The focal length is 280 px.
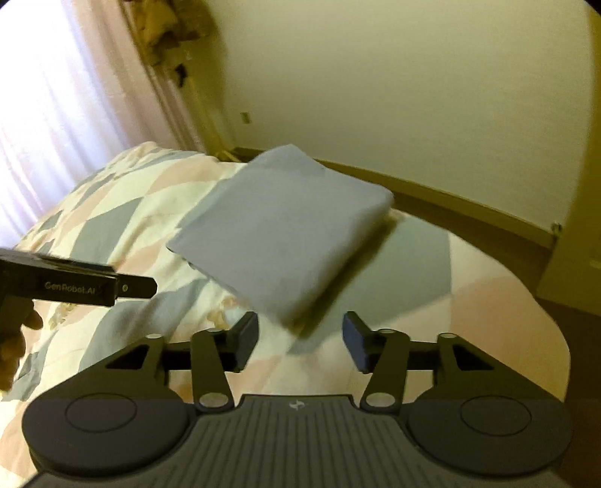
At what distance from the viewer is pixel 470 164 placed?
3.109 ft

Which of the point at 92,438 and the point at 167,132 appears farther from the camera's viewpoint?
the point at 167,132

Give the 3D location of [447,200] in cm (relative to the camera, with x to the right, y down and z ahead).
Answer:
(68.1, -23.3, 112.7)

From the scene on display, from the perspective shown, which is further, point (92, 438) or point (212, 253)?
point (212, 253)

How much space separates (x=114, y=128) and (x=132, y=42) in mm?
592

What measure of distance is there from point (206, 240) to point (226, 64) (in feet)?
5.831

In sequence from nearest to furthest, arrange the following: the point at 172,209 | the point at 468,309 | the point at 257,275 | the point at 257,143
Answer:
the point at 468,309, the point at 257,275, the point at 172,209, the point at 257,143

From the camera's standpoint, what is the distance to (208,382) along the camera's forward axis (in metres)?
0.062

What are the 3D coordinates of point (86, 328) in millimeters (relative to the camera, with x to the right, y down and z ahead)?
(-269, 98, 272)

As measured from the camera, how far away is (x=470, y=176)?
982 mm

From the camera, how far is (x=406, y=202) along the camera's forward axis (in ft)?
4.140

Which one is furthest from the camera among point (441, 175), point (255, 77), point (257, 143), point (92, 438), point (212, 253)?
point (257, 143)

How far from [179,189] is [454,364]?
1.573 ft

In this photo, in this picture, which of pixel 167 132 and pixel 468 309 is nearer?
pixel 468 309

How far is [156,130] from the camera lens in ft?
5.216

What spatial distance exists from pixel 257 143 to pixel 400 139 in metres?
1.166

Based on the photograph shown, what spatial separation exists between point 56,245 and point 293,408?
648 millimetres

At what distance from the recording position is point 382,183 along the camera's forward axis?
1.369 metres

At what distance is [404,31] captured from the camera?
742 millimetres

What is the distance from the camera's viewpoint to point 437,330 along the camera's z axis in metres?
0.174

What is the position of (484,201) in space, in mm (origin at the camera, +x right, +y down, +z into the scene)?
(807, -217, 997)

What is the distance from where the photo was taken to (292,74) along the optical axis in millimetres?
1266

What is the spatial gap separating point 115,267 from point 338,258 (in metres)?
0.348
